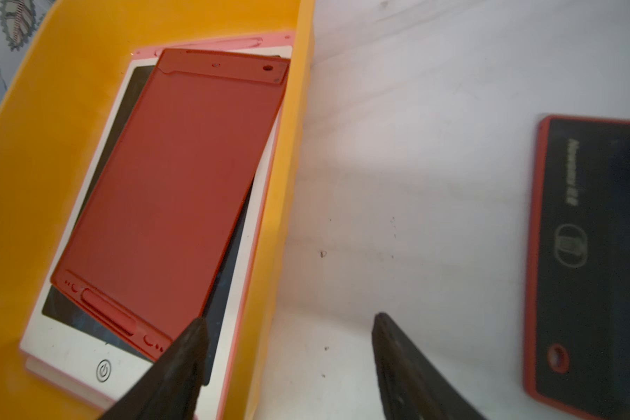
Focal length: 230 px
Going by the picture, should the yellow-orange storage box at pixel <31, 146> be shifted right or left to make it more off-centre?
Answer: left
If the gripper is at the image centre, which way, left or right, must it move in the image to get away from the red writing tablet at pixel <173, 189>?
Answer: right
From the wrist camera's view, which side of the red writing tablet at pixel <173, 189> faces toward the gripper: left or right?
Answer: right
